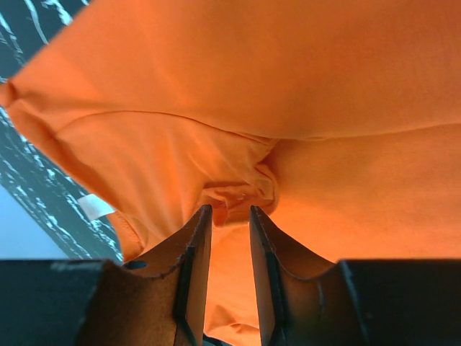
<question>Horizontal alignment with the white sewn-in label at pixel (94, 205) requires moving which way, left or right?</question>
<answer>left</answer>
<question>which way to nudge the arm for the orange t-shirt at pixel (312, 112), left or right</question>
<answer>right</answer>
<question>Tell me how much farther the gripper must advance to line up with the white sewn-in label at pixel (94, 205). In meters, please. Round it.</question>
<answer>0.07 meters</answer>
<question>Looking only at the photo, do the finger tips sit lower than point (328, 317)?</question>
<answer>no</answer>
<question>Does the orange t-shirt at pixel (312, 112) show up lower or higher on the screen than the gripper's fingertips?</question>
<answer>higher</answer>
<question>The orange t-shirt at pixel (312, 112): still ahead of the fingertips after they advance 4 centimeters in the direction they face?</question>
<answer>no</answer>
